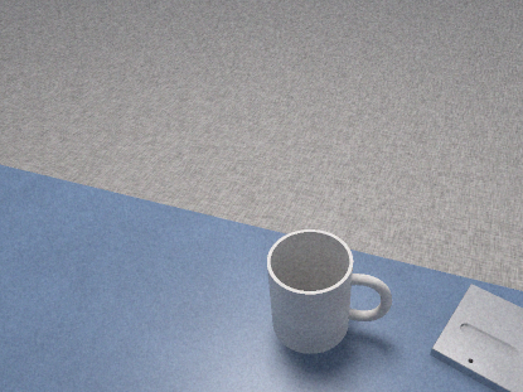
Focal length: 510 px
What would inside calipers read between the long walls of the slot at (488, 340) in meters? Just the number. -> 0.013
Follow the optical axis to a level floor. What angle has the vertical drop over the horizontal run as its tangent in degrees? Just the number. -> 41
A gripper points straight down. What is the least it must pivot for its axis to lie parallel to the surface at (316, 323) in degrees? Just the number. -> 0
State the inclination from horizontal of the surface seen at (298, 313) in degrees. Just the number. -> 90
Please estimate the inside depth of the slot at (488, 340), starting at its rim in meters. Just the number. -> 0.004
